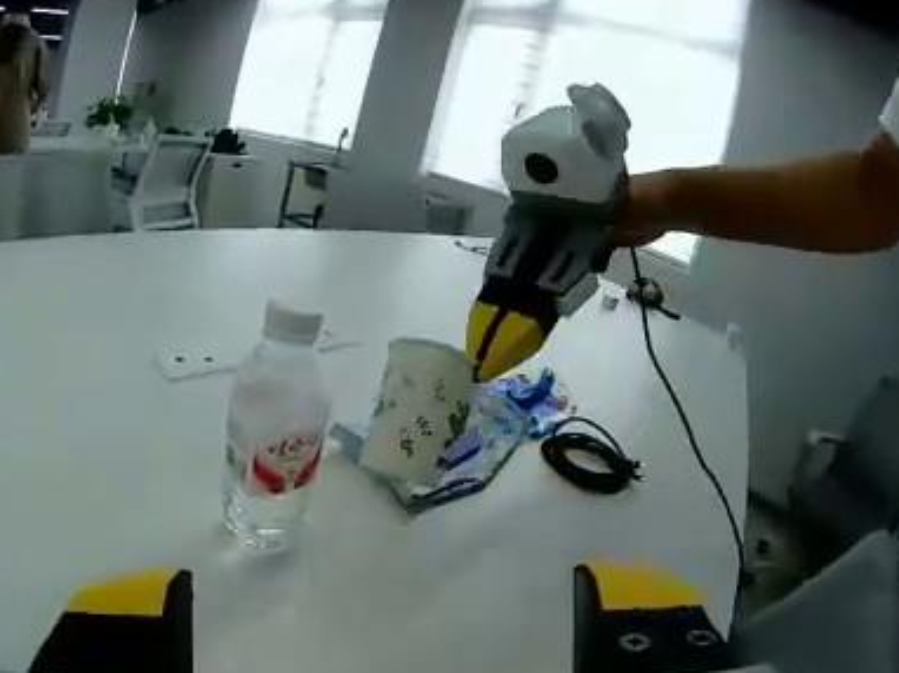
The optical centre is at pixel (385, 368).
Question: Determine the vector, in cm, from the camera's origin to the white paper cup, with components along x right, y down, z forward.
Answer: [2.4, 2.6, 28.6]

